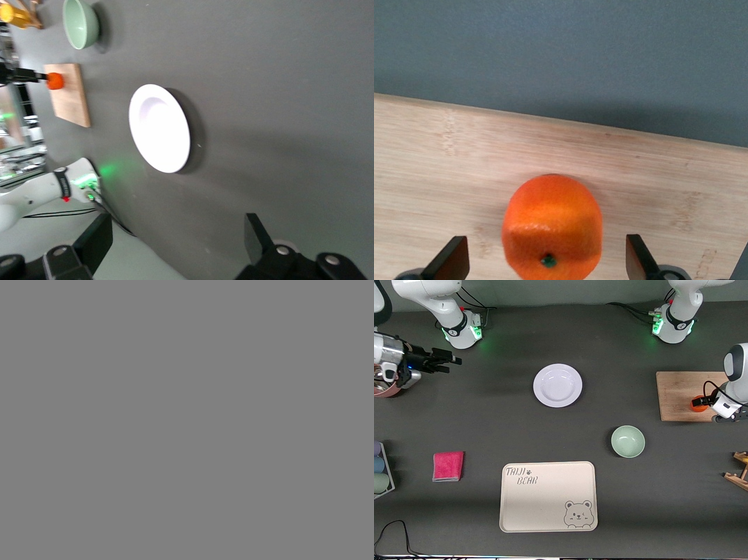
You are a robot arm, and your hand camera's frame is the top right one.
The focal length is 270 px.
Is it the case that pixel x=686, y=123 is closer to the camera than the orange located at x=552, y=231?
No.

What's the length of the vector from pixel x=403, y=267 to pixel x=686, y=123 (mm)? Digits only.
270

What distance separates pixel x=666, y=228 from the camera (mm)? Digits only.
208

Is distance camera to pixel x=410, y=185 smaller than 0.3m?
Yes.

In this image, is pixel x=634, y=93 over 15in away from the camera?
No.

